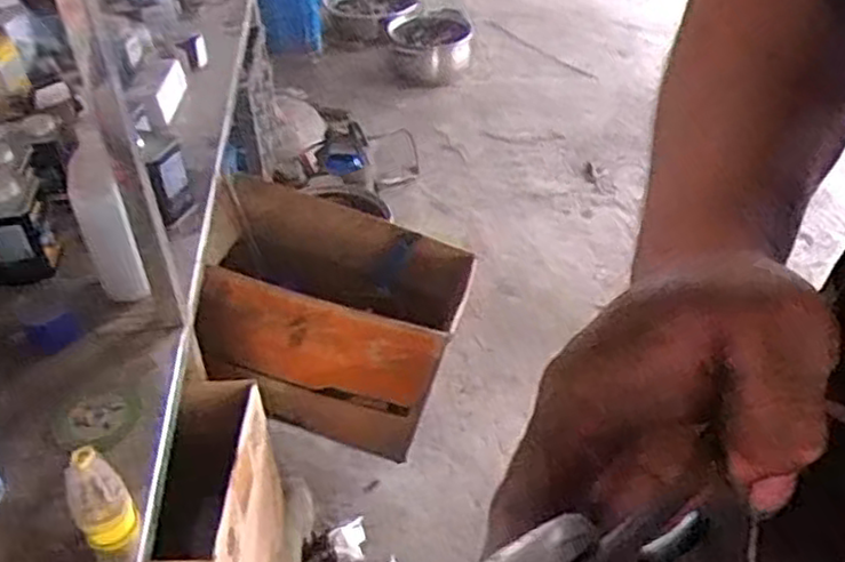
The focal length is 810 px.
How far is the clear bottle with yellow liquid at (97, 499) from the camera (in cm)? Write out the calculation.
Edges: (73, 451), (122, 549)
True span ≈ 10.5 cm
Span in pixels = √((122 − 73)² + (549 − 451)²) = 110 px
Distance from the camera = focal length × true span ÷ span in pixels = 810 × 10.5 ÷ 110 = 77.3 cm
